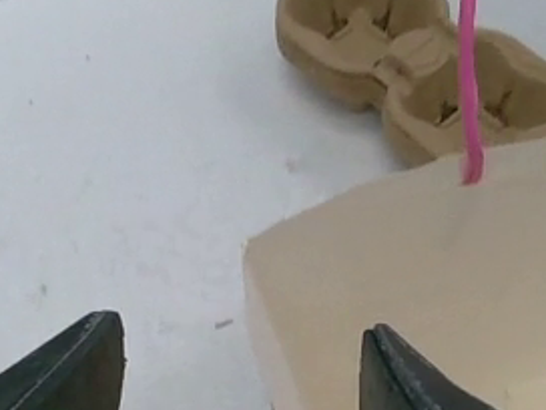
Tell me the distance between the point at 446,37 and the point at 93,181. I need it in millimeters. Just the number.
263
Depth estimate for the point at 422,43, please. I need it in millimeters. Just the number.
526
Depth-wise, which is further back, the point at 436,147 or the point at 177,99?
point at 177,99
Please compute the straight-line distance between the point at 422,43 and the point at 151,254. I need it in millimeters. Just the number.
227
